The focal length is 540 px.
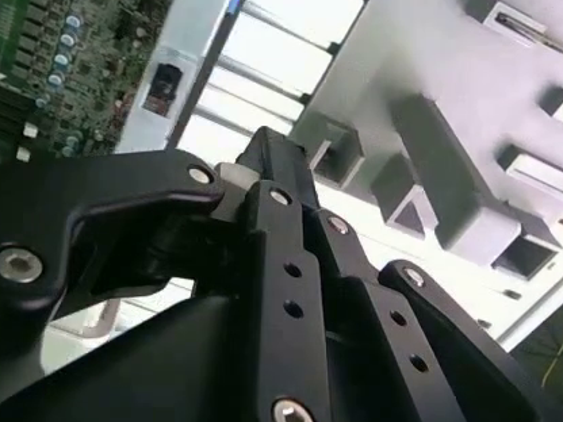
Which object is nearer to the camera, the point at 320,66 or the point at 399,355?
the point at 399,355

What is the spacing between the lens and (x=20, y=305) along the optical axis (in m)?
0.066

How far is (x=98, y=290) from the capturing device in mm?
104

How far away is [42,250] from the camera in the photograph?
74 mm

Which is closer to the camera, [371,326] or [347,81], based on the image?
[371,326]

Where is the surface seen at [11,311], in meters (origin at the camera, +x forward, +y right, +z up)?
(0.066, -0.034, -0.013)

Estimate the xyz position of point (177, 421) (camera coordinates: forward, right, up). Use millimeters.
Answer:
(66, -13, -26)

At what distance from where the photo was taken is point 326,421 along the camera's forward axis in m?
0.069

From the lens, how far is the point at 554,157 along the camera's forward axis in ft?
1.298

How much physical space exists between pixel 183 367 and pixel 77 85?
1.012 ft

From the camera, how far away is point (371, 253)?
17.73 inches

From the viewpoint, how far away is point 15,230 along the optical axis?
7.5 cm

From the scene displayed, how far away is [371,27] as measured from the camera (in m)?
0.340

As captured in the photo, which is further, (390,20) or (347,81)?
(347,81)

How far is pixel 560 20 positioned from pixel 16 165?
35.3 cm

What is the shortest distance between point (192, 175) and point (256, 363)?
0.178 ft

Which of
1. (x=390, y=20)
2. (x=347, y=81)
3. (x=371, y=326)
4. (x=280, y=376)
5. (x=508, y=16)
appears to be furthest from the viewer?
(x=347, y=81)

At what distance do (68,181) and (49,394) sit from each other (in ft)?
0.135

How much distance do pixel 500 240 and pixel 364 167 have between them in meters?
0.149

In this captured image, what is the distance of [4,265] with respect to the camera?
6.9 cm

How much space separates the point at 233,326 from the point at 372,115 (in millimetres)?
308

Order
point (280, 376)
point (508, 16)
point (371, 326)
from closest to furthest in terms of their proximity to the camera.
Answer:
point (280, 376) < point (371, 326) < point (508, 16)

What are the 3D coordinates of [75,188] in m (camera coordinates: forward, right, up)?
(0.090, -0.036, 0.004)
